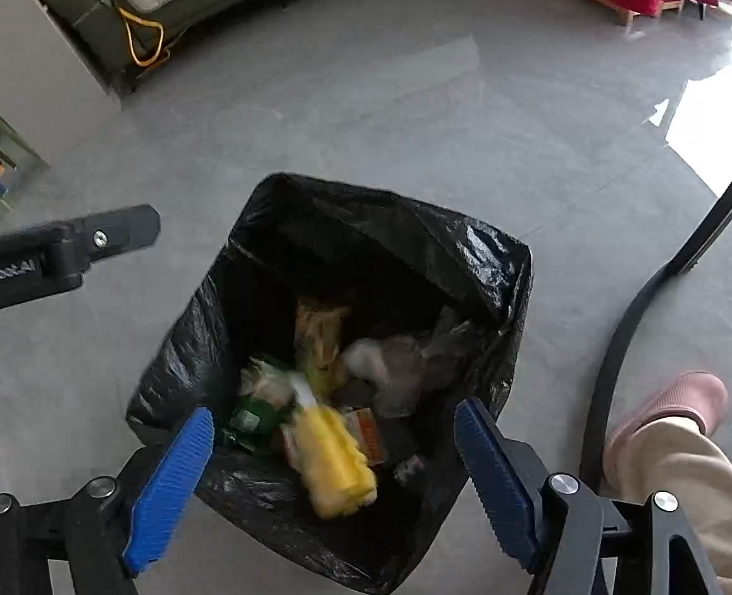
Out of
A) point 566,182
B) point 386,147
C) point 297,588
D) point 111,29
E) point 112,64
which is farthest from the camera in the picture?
point 112,64

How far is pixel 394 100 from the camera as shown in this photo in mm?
802

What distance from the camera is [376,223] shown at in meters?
0.41

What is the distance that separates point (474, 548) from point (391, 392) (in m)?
0.25

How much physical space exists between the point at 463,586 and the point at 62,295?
1.01 metres

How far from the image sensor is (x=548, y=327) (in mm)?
537

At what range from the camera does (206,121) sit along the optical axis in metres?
0.91

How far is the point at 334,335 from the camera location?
1.595 feet

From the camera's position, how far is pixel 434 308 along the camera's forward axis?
1.549ft

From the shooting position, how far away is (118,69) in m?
0.98

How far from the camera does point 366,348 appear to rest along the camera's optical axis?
46.8cm

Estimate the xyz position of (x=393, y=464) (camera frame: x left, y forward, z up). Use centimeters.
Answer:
(-3.4, 42.4, -19.4)

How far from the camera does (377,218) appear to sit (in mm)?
404

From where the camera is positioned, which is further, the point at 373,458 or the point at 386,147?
the point at 386,147

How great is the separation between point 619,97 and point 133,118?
56.78 inches

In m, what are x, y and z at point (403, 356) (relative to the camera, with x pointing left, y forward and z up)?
(-0.046, 0.469, -0.072)

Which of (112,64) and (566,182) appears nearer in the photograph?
(566,182)

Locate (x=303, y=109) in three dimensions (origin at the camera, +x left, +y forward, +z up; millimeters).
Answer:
(140, 839, 447)

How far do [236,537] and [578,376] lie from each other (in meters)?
0.55

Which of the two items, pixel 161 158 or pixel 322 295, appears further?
pixel 161 158

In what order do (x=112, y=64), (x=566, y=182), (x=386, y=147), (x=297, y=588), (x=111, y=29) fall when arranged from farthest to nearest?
(x=112, y=64) > (x=111, y=29) > (x=386, y=147) > (x=566, y=182) > (x=297, y=588)

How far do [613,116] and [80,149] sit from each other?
163.6 centimetres

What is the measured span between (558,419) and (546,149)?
0.51 m
